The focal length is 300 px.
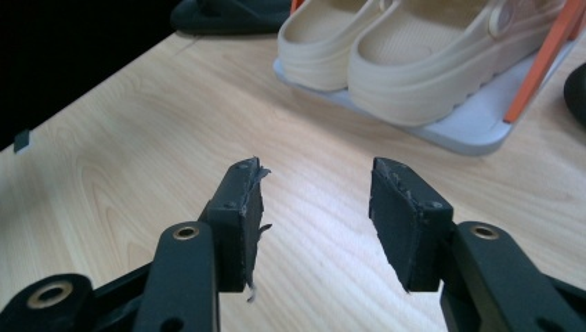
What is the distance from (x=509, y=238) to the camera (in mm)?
67

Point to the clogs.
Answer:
[415, 62]

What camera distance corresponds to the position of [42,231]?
29.6 centimetres

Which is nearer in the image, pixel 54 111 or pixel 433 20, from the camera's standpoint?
pixel 433 20

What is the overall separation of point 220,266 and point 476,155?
209 millimetres

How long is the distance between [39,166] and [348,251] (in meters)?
0.397

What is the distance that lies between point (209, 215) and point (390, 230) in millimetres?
53

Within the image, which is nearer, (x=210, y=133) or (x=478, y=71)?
(x=478, y=71)

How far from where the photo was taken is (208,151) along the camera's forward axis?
0.302 m

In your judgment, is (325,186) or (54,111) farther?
(54,111)

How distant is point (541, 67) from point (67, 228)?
41.1cm

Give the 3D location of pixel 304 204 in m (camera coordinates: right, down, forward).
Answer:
(0.010, 0.030, 0.233)

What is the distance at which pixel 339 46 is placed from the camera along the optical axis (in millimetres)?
251

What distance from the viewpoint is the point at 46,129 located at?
1.397 feet

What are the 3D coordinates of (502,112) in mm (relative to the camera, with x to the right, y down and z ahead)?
(155, -39, 220)

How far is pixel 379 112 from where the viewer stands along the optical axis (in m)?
0.228

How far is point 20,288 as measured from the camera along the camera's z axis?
0.260 metres

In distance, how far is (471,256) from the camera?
0.061 meters
